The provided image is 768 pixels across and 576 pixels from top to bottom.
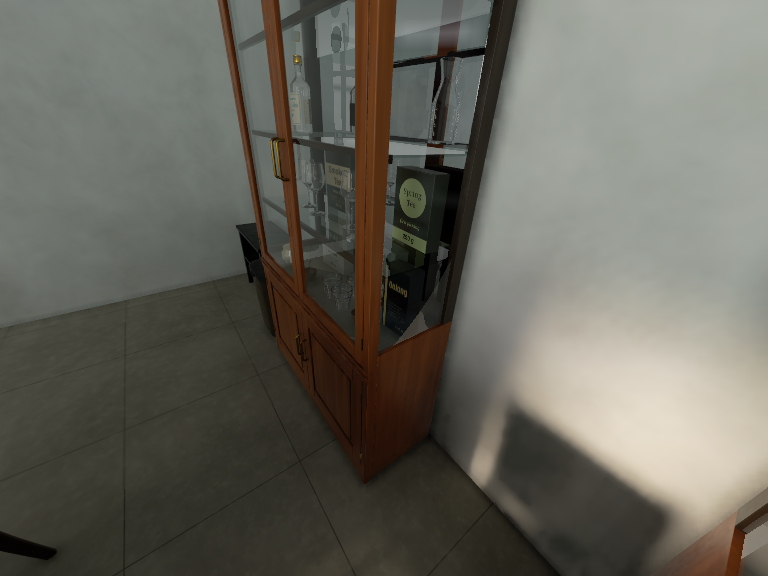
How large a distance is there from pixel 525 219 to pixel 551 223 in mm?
68

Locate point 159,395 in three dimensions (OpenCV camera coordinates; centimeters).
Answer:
(-120.0, 57.4, 155.0)

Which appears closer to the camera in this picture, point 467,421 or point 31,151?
point 467,421

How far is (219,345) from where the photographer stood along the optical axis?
1.905 meters

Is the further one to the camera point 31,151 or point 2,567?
point 31,151

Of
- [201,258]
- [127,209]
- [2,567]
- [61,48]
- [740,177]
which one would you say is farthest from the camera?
[201,258]

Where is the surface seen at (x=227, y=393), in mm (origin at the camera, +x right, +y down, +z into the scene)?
(-854, 576, 1583)

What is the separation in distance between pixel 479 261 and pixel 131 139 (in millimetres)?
2411

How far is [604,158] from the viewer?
23.83 inches

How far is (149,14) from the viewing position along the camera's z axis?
5.768 feet

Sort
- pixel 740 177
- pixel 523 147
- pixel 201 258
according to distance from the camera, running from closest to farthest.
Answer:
pixel 740 177 → pixel 523 147 → pixel 201 258

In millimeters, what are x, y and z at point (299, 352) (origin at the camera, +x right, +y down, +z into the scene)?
(-410, 313, 1407)

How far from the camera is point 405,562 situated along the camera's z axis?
39.82 inches

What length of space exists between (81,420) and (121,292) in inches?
47.22

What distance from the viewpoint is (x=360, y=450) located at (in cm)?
114.1

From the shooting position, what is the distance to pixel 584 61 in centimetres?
59.0

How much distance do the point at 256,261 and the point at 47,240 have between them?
4.503 ft

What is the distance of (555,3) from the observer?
0.602 metres

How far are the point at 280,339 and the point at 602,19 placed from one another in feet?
5.984

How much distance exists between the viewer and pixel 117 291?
224.4 cm

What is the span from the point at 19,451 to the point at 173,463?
2.240 feet

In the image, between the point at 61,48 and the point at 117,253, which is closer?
the point at 61,48

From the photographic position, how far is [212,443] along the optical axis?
1340 millimetres
